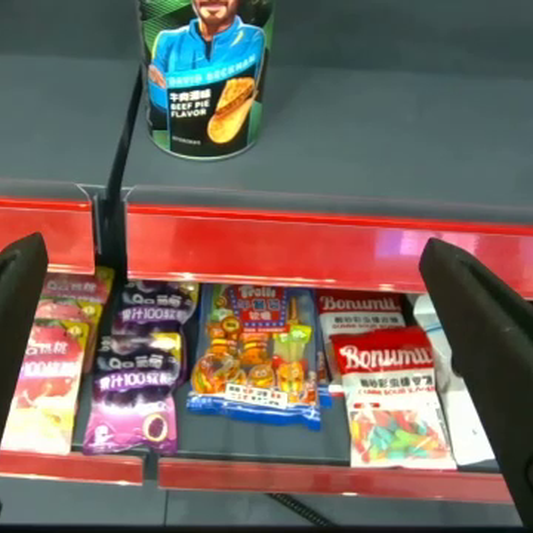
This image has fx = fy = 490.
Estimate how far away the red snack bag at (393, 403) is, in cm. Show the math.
True size ≈ 16.6 cm
Opposite edges: (382, 329), (403, 466)
Size in pixels = √((403 - 382)² + (466 - 329)²) = 139 px
Depth = focal length × true size / size in pixels = 490 × 16.6 / 139 = 58.5 cm
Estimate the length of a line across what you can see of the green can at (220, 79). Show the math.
True size ≈ 6.0 cm
Opposite edges: (144, 79), (264, 79)
Size in pixels = 264 - 144 = 120 px
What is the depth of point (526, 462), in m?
0.085
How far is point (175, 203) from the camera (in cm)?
24.5
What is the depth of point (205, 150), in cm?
25.7
